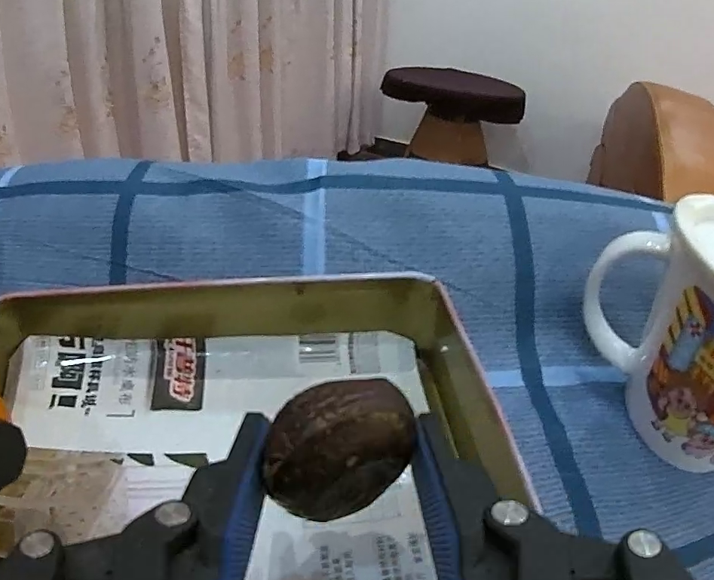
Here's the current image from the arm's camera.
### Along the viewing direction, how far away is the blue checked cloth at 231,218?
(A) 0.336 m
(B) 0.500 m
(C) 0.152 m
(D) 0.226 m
D

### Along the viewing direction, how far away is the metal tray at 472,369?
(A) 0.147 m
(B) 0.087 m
A

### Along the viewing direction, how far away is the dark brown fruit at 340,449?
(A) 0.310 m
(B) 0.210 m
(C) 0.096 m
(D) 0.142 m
C

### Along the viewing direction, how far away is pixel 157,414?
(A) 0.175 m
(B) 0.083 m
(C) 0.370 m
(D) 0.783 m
A

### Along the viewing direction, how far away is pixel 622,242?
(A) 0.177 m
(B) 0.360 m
A

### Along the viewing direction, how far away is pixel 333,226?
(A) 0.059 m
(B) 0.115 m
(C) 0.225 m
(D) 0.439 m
C

